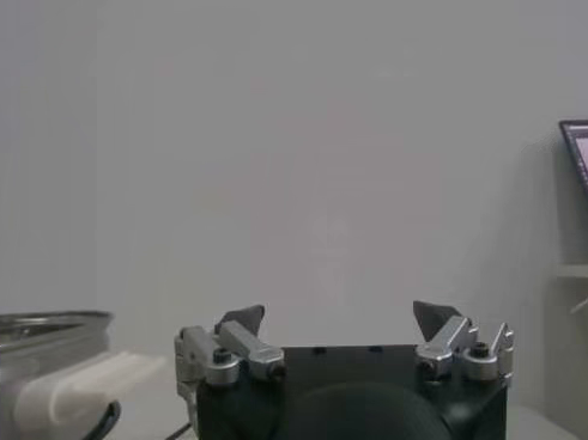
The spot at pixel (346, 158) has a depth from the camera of 66 cm.
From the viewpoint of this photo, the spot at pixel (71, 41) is 68 cm away.
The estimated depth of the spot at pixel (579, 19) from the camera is 69 cm.
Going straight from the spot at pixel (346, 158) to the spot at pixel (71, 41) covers 49 cm.
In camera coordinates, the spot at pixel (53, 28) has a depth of 69 cm.
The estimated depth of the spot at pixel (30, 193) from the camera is 65 cm.
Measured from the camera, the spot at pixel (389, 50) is 68 cm away.
